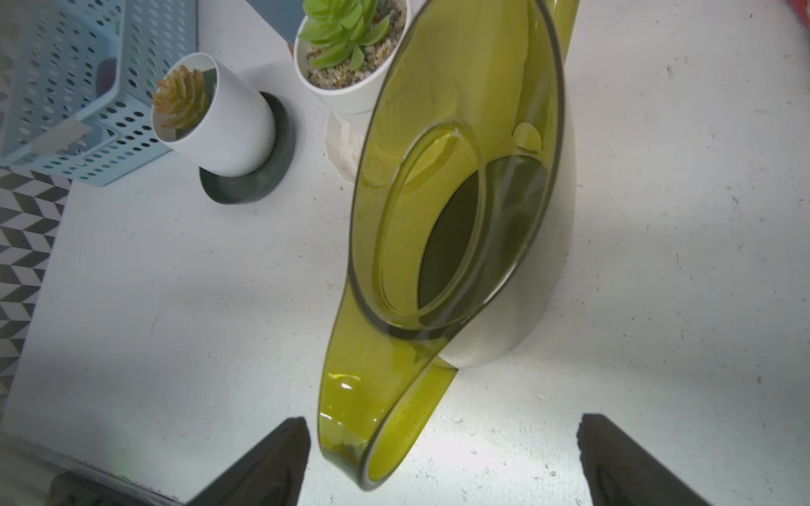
1. up/down in my cam frame to face the small white pot at <229, 143>
The answer is up.
2. up/down in my cam frame to face the brownish succulent at <181, 100>
The answer is up.
3. up/down in my cam frame to face the green succulent at <338, 30>
The answer is up.
4. gripper has to go left to reach the green succulent at <338, 30>?
yes
5. How much reach is still needed along the approach axis to get level with the brownish succulent at <181, 100>?
About 244 millimetres, forward only.
6. How far must you still advance to be level with the small white pot at <229, 143>?
245 millimetres or so.
7. Estimate how far the small white pot at <229, 143> sits to the left or right of the gripper tips.
Close to 206 millimetres left.
